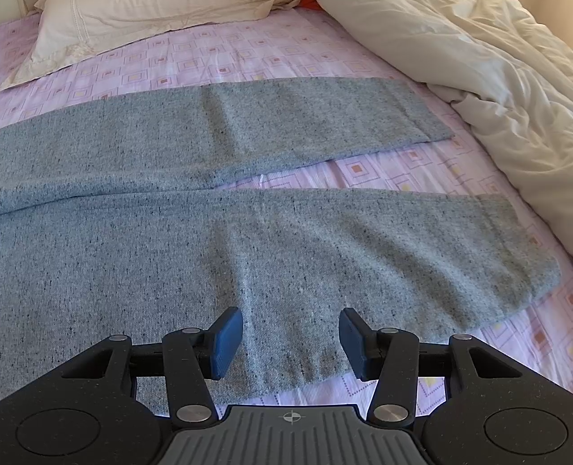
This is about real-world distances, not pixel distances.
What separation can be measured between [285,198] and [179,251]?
94mm

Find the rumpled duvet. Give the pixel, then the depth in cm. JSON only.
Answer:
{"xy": [495, 74], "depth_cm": 34.7}

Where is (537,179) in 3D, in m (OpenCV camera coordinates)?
(0.272, -0.061, 0.283)

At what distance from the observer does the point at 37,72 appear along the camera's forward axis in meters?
0.387

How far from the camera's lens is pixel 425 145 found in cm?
33.7

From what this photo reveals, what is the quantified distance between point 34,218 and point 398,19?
1.711 ft

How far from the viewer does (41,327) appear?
182mm

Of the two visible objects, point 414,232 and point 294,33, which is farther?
point 294,33

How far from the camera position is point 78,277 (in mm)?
209

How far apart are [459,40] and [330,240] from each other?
14.60 inches

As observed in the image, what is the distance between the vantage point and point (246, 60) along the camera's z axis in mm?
411

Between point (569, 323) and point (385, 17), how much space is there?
18.61 inches

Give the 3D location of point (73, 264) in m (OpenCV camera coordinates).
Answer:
(-0.161, 0.023, 0.214)

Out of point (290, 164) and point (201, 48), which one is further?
point (201, 48)

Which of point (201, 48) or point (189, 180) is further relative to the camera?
point (201, 48)

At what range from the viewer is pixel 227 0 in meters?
0.519

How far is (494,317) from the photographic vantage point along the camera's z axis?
0.216 m

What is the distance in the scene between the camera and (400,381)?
67mm
